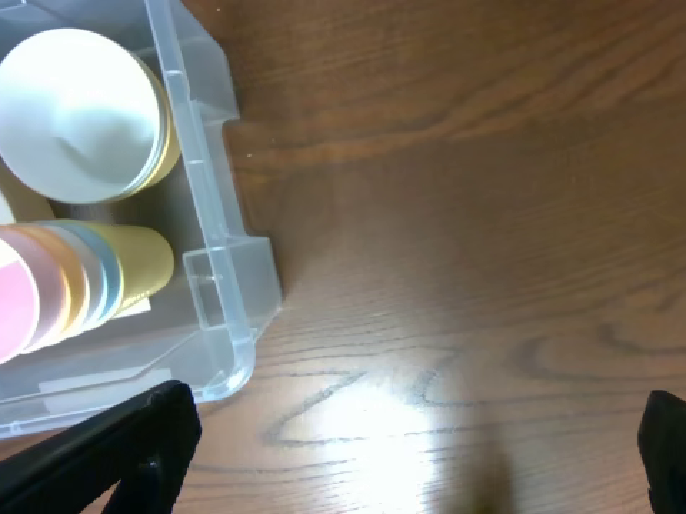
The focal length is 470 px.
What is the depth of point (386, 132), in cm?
38.7
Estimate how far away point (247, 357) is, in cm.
27.4
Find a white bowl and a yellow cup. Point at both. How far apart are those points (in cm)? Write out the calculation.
White bowl: at (75, 107), depth ≈ 34.2 cm
Yellow cup: at (140, 247), depth ≈ 34.6 cm
Offset across the image ≈ 11.4 cm
Depth offset = 34.6 - 34.2 = 0.4 cm
Distance = √(offset across the image² + depth offset²) = √(11.4² + 0.4²) = 11.4 cm
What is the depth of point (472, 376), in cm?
41.0
